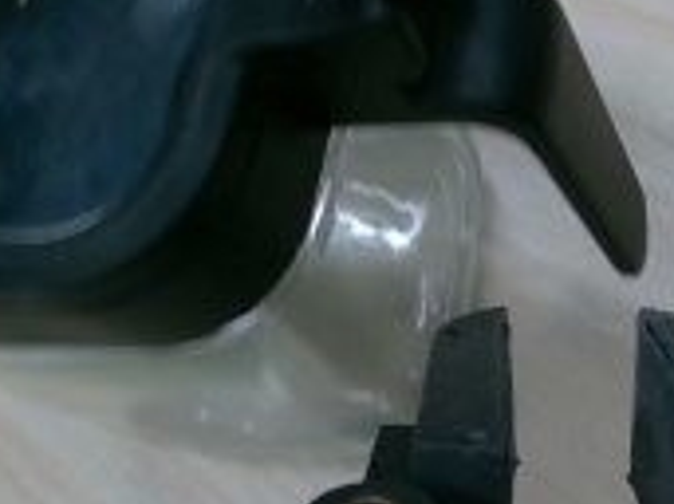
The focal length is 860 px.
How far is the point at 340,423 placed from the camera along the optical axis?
163 mm

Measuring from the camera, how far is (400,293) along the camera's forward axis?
0.17 metres

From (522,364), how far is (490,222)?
31mm

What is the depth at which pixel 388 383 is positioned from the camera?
162mm

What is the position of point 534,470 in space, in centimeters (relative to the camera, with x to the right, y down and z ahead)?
(3.5, 3.9, 14.5)

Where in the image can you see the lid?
[1, 72]

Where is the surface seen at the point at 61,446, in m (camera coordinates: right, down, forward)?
(-0.056, 0.041, 0.187)

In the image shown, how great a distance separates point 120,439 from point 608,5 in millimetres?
136

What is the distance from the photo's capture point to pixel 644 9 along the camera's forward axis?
6.92 inches

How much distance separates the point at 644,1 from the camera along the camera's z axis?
0.18 metres

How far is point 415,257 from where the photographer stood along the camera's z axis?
0.563ft

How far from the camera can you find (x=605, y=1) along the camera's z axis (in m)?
0.18

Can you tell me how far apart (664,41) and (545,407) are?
8.1cm

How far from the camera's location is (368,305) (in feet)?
0.56

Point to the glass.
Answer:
(376,285)
